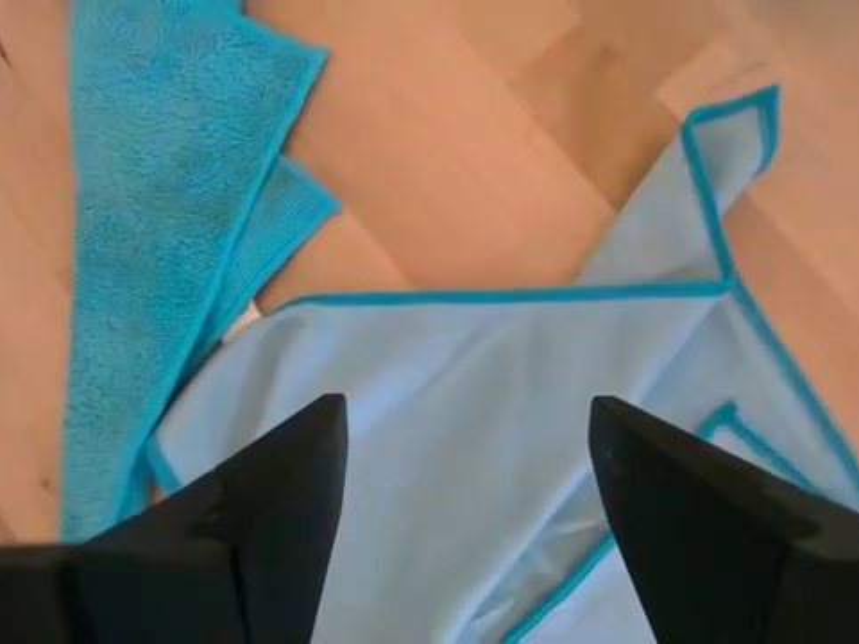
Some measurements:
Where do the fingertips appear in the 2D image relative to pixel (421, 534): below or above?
Above

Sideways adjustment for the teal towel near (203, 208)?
Left: 11.9 cm

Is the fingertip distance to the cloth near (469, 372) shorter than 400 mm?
Yes

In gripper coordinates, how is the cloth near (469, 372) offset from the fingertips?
Right: 1.0 cm, down: 5.8 cm, forward: 14.3 cm

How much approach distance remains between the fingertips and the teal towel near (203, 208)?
~19.1 cm

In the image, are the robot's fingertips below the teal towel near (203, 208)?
Yes

